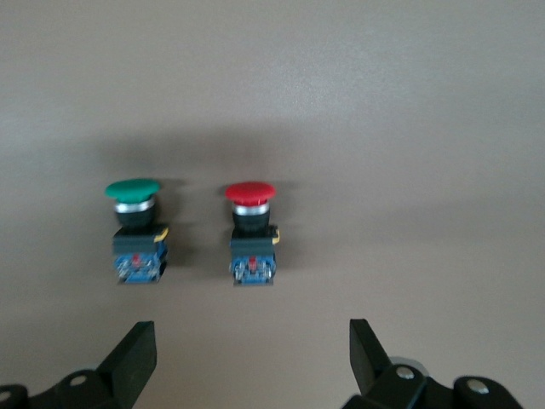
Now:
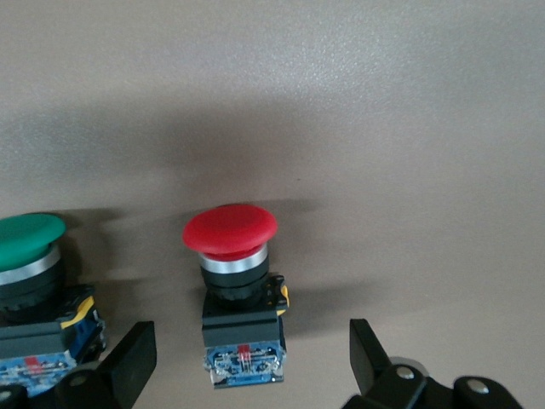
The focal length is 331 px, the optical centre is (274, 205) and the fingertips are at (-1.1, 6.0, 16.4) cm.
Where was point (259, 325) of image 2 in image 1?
[261, 246]
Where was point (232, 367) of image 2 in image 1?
[245, 273]
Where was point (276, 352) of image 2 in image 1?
[270, 264]
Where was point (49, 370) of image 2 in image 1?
[144, 265]
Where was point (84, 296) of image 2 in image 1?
[163, 227]
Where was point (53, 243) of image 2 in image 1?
[152, 194]
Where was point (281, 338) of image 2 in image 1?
[274, 256]
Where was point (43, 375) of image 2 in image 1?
[141, 268]
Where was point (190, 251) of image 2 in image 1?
[223, 206]
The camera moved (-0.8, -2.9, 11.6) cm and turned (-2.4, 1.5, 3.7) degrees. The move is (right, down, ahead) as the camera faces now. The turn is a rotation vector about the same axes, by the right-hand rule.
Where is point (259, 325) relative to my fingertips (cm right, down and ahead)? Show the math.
In image 1: (261, 246)
Lens distortion: small
With the camera's turn undone = (261, 246) rotated by (2.4, -1.5, -3.7) degrees = (255, 233)
Parallax in y = 233 - 325 = -92 px
Pixels from centre = 233 - 205 = 28 px
Depth = (focal length · move down - pixels from centre · move ahead) / parallax = (331 · (-2.9) - 28 · 11.6) / (-92) = (-959.9 - 324.8) / (-92) = -1284.7 / (-92) = 14.0 cm
Right of the camera = (x - centre x) · depth / focal length = (259 - 274) · 14.0 / 331 = -0.6 cm
Down from the camera = (y - centre y) · depth / focal length = (325 - 205) · 14.0 / 331 = 5.1 cm
Offset = (right, down, depth) - fingertips = (-0.6, 5.1, 14.0) - (-1.1, 6.0, 16.4) = (0.5, -0.9, -2.4) cm
Between the fingers? maybe
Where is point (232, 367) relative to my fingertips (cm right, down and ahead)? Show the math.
In image 1: (245, 273)
Lens distortion: small
With the camera's turn undone = (245, 273) rotated by (2.4, -1.5, -3.7) degrees = (240, 261)
Parallax in y = 261 - 367 = -106 px
Pixels from centre = 261 - 205 = 56 px
Depth = (focal length · move down - pixels from centre · move ahead) / parallax = (331 · (-2.9) - 56 · 11.6) / (-106) = (-959.9 - 649.6) / (-106) = -1609.5 / (-106) = 15.2 cm
Right of the camera = (x - centre x) · depth / focal length = (232 - 274) · 15.2 / 331 = -1.9 cm
Down from the camera = (y - centre y) · depth / focal length = (367 - 205) · 15.2 / 331 = 7.4 cm
Offset = (right, down, depth) - fingertips = (-1.9, 7.4, 15.2) - (-1.1, 6.0, 16.4) = (-0.8, 1.4, -1.2) cm
Between the fingers? maybe
